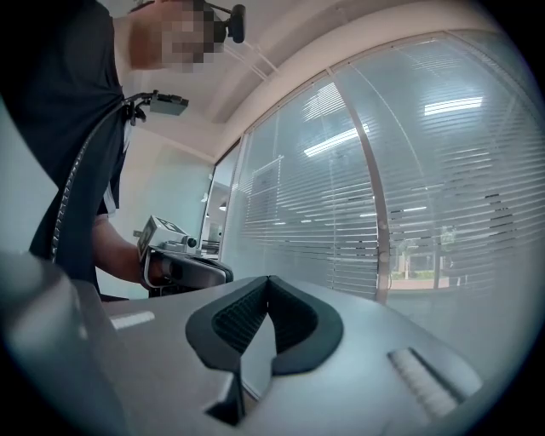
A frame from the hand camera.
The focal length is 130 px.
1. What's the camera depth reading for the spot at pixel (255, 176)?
1.0 m
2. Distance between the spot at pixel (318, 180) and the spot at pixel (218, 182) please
2.0 m
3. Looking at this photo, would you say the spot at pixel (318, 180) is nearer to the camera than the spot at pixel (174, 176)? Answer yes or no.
Yes
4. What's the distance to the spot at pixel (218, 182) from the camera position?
2.2 m
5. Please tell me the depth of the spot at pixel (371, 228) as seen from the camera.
0.4 m
